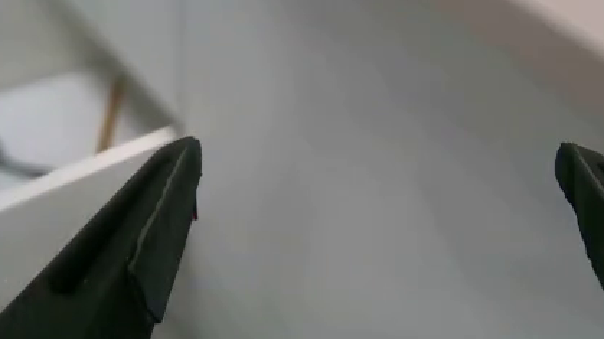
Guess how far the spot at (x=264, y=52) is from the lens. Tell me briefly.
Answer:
Roughly 0.274m.
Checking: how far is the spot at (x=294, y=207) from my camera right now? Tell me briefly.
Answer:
Looks like 0.322m.
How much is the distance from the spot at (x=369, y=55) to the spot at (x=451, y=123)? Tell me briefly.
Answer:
~0.050m
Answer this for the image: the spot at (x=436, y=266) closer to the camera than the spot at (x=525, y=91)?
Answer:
no
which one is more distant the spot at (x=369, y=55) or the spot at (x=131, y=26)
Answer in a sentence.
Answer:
It would be the spot at (x=131, y=26).
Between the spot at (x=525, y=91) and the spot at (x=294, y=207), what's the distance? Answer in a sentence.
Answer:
The distance is about 0.184m.
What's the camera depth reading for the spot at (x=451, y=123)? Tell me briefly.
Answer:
About 0.201m from the camera.
